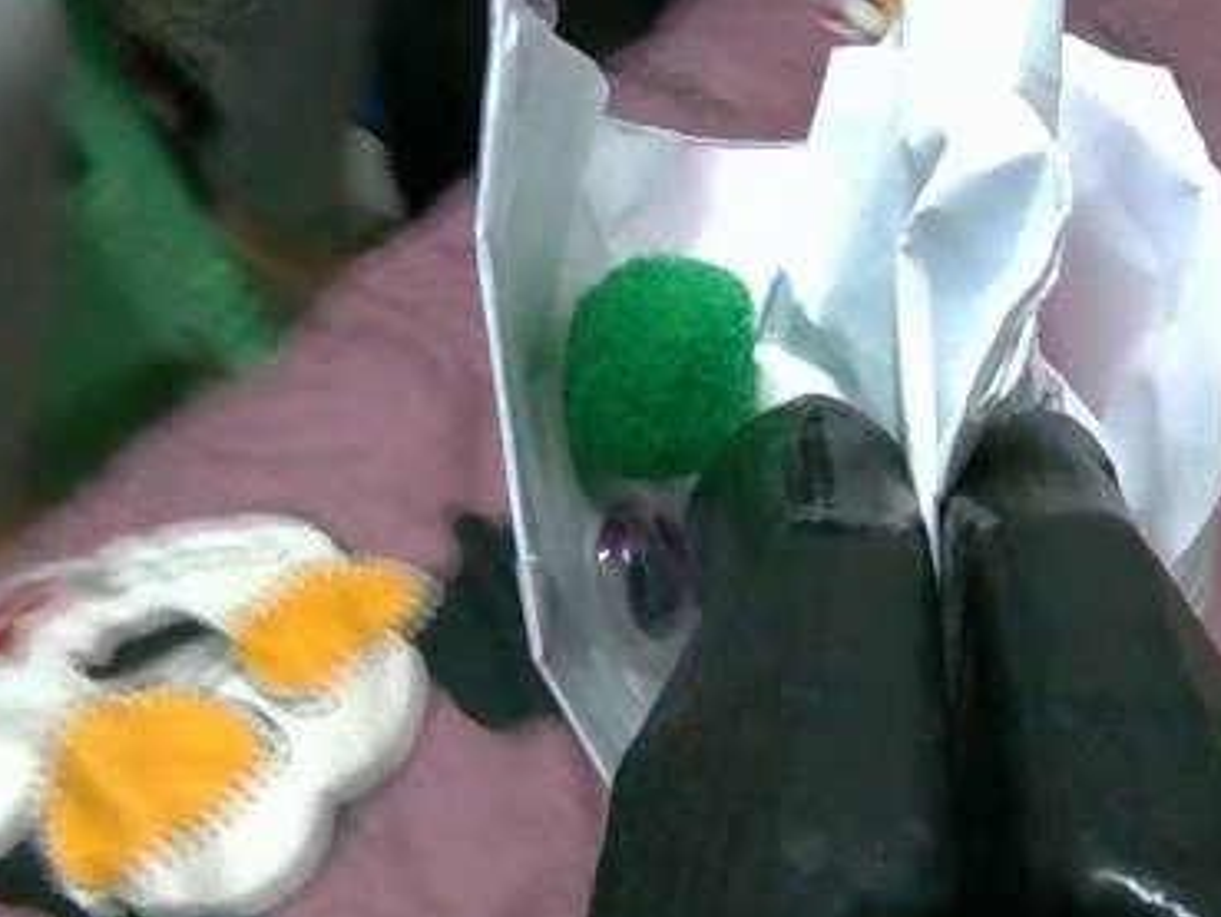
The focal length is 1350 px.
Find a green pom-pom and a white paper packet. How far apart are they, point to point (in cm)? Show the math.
Green pom-pom: at (663, 336), depth ~ 10.6 cm
White paper packet: at (994, 233), depth ~ 8.7 cm
Gap across the image ~ 2.4 cm
Depth gap = 10.6 - 8.7 = 1.9 cm
Total distance = sqrt(gap across the image**2 + depth gap**2) = sqrt(2.4**2 + 1.9**2) = 3.1 cm
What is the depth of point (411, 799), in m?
0.444
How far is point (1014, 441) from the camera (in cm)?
8.9
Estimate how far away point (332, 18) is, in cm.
96.3
